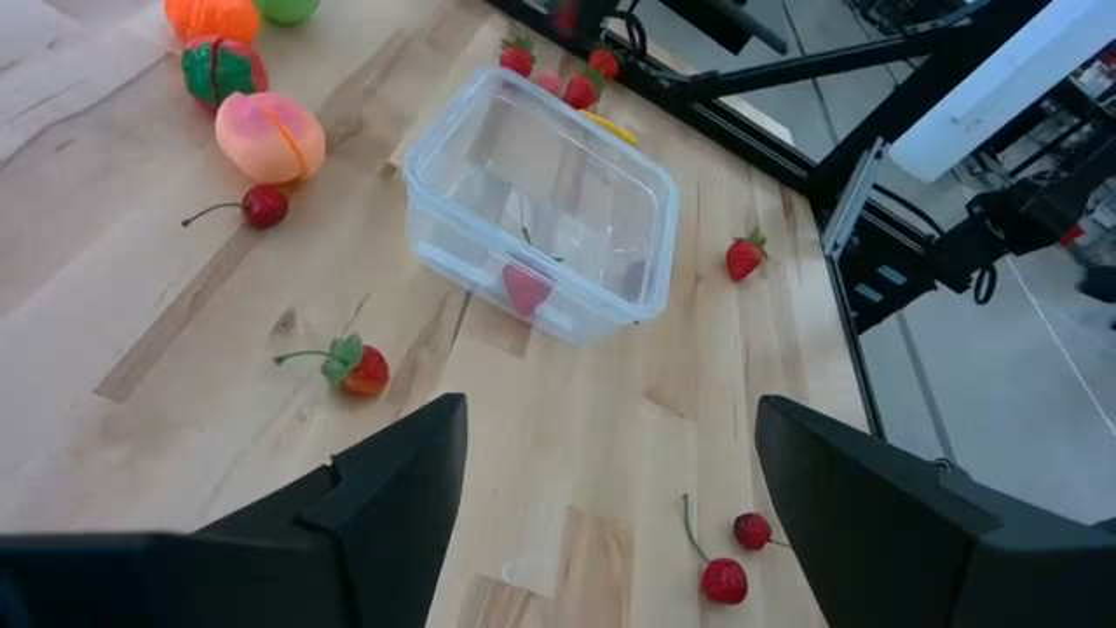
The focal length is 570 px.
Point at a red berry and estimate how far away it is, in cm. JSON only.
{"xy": [722, 576], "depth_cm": 30.9}
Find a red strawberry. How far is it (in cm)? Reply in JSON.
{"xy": [745, 253], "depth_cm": 51.2}
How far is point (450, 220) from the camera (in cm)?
30.5
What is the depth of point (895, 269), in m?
0.770
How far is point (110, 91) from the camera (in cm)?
31.7
